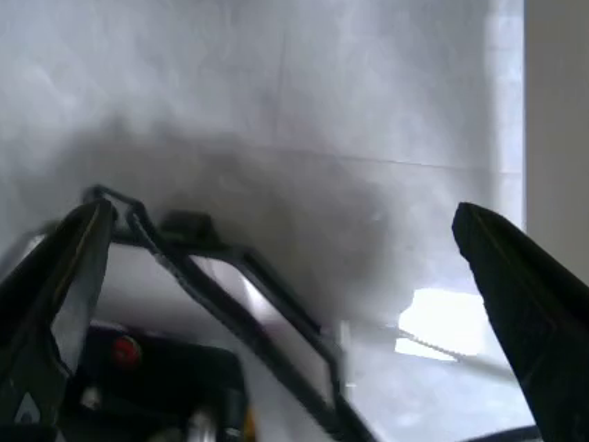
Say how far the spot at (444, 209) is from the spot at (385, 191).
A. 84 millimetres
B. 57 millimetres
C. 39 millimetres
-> A
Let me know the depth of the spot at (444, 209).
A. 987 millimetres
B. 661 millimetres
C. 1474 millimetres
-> B
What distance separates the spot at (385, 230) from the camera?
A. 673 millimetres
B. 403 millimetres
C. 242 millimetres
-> A
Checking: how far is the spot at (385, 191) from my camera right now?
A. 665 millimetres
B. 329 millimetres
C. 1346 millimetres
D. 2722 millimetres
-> A
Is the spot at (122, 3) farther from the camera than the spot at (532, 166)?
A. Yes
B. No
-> A
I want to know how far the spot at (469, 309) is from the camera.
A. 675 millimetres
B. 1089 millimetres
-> A
